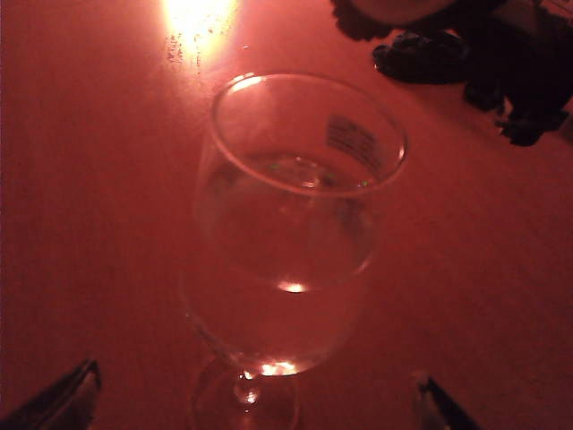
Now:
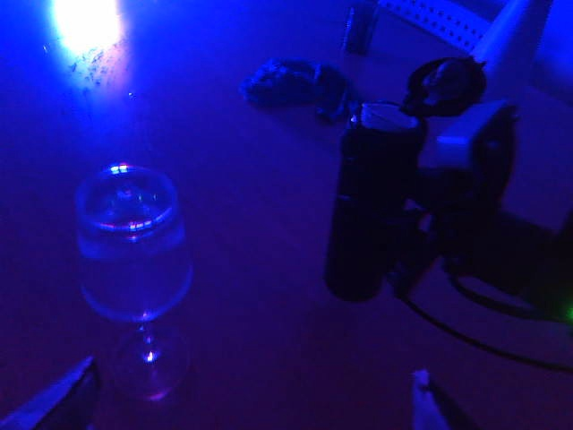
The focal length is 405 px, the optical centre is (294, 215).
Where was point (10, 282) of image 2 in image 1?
[75, 250]
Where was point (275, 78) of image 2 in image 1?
[417, 46]
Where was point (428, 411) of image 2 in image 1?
on the gripper
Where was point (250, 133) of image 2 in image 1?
[382, 108]
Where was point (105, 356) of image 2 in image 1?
[182, 380]
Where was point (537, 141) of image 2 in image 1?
out of view
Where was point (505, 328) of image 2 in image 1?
out of view
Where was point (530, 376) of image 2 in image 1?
out of view
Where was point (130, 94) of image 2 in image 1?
[244, 46]
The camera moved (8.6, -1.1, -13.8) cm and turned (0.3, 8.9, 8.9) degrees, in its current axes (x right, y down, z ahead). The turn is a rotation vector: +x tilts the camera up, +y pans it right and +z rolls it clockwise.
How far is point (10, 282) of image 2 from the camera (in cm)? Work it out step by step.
In image 1: (75, 250)
Lens distortion: small
With the camera's turn undone = (75, 250) rotated by (-0.3, -8.9, -8.9) degrees = (-5, 298)
Disparity in y = 298 - 282 = 16 px
Pixels from centre = 298 - 215 = 83 px
Depth = (focal length * move down - pixels from centre * move ahead) / disparity = (405 * (-1.1) - 83 * (-13.8)) / 16 = (-445.5 - (-1145.4)) / 16 = 699.9 / 16 = 43.7 cm
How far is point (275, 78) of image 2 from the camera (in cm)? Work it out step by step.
In image 1: (417, 46)
Lens distortion: small
With the camera's turn undone = (417, 46) rotated by (-0.3, -8.9, -8.9) degrees = (325, 42)
Disparity in x = 325 - 275 = 50 px
Pixels from centre = 325 - 294 = 31 px
Depth = (focal length * move right - pixels from centre * move ahead) / disparity = (405 * 8.6 - 31 * (-13.8)) / 50 = (3483 - (-427.8)) / 50 = 3910.8 / 50 = 78.2 cm
